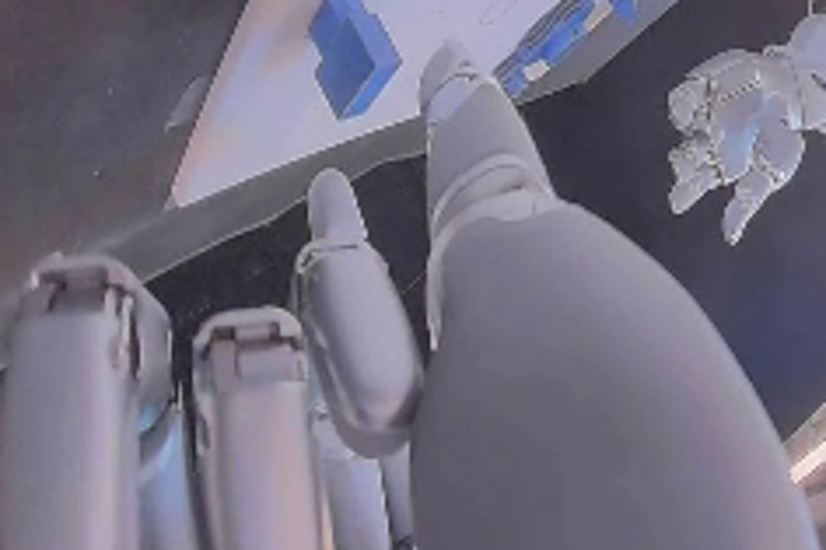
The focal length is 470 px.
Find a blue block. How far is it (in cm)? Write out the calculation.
Position in the image: (355, 47)
Edge pixels: (322, 4), (373, 96)
Span in pixels = √((373 - 322)² + (96 - 4)²) = 105 px
Actual span ≈ 2.7 cm
Depth = focal length × actual span / span in pixels = 470 × 2.7 / 105 = 12.1 cm
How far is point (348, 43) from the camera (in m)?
0.122
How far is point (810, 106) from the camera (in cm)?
31.5
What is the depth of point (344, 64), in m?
0.124
